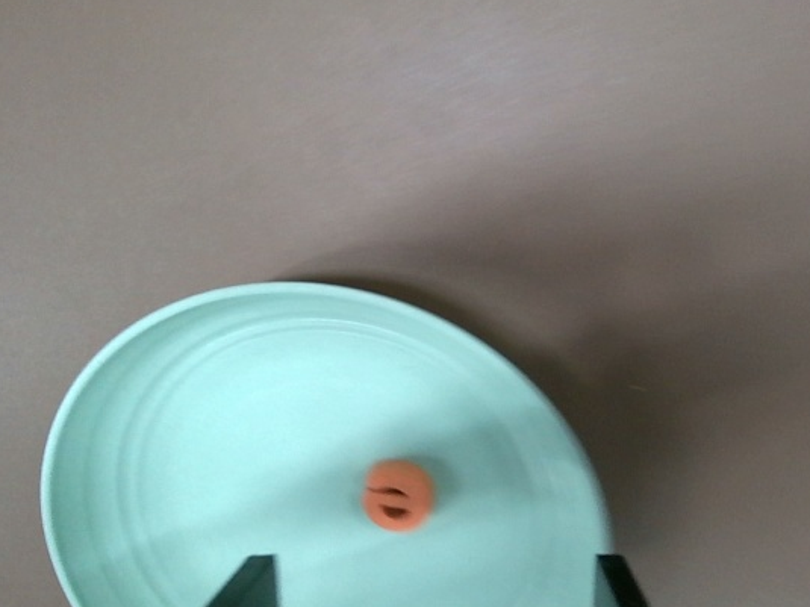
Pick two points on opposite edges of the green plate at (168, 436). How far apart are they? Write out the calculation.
Physical size ≈ 18.9 cm
Edges: (41, 494), (600, 494)
Size in the image = 600 - 41 = 559 px
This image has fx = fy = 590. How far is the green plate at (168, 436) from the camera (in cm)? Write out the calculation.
Depth = focal length · physical size / size in the image = 590 · 18.9 / 559 = 19.9 cm
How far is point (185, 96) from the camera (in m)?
0.182
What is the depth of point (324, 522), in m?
0.221
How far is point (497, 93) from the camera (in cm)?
17.7
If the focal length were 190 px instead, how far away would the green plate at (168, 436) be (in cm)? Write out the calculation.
Depth = focal length · physical size / size in the image = 190 · 18.9 / 559 = 6.4 cm
